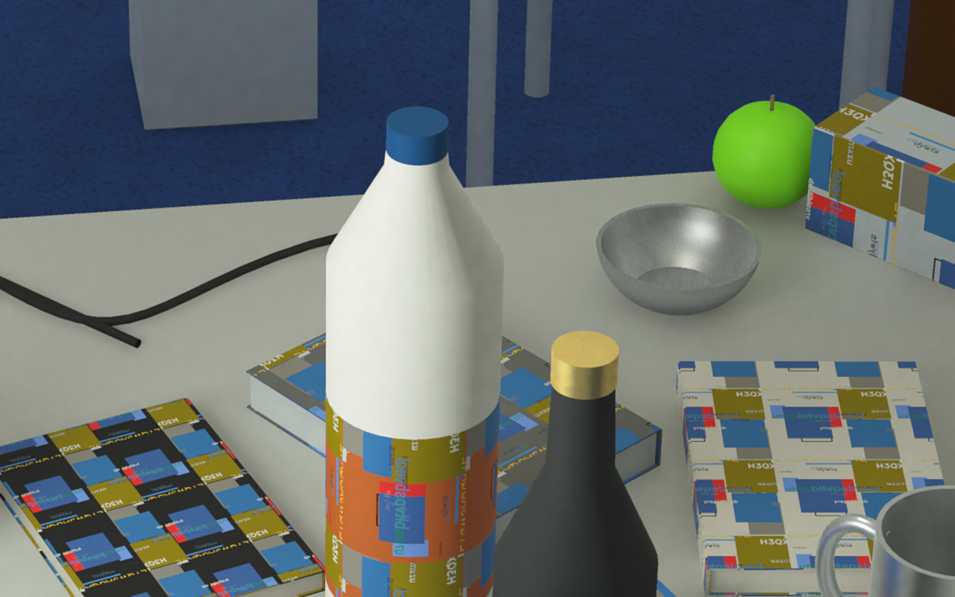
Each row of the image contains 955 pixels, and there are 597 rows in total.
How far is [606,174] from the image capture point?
4.247m

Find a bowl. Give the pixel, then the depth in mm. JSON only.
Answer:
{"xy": [678, 257], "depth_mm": 2350}

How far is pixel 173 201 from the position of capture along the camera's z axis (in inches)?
164.46

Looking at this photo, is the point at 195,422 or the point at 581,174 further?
the point at 581,174

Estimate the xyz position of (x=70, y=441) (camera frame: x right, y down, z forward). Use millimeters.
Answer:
(-227, 80, 2158)

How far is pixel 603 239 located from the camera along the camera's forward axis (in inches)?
91.26

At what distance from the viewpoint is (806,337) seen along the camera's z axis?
2.291m

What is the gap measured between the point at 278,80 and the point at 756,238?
202.4 centimetres

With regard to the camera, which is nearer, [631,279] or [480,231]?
[480,231]

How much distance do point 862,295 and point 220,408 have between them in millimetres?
402

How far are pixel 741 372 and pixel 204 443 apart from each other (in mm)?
313

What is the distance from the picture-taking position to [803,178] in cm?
238.6

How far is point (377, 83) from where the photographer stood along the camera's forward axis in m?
4.408

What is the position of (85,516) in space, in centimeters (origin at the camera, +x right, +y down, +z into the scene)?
(-21.3, 11.8, 209.8)

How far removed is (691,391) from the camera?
2206mm

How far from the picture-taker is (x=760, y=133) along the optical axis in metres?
2.378

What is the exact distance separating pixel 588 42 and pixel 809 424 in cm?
235.0
